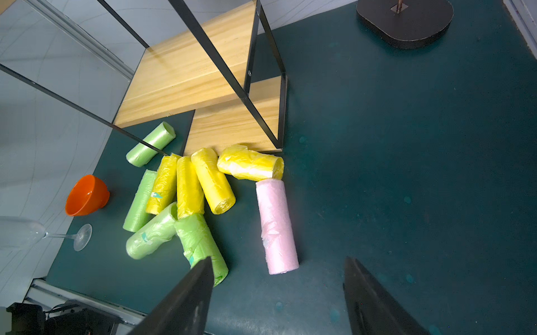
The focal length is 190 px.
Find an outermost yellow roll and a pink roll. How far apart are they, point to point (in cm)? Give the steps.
Outermost yellow roll: pixel (243, 163), depth ≈ 37.4 cm
Pink roll: pixel (277, 232), depth ≈ 30.1 cm
Gap across the image ≈ 12.2 cm
Depth gap = 37.4 − 30.1 = 7.3 cm
Total distance = √(gap across the image² + depth gap²) = √(12.2² + 7.3²) = 14.2 cm
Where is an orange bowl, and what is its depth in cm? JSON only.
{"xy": [77, 205], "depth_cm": 54.6}
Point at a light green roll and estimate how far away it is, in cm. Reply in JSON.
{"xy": [200, 247], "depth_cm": 34.1}
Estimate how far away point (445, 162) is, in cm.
29.0
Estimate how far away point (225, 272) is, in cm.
33.8
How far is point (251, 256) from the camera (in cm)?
34.9
